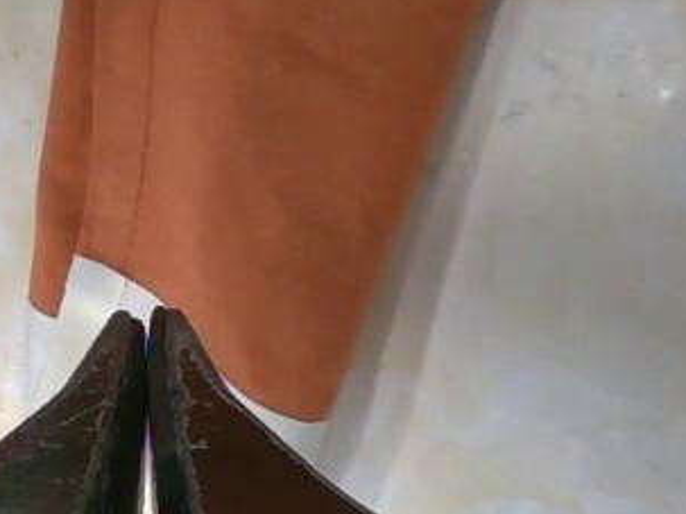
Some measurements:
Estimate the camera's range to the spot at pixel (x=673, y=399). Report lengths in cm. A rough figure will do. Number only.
17
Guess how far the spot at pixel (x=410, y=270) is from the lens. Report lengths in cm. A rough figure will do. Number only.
19
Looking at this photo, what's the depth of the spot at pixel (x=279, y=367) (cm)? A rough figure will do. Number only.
19
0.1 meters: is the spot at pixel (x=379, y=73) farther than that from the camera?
Yes
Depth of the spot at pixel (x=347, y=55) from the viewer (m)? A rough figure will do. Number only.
0.17
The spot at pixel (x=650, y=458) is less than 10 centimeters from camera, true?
No
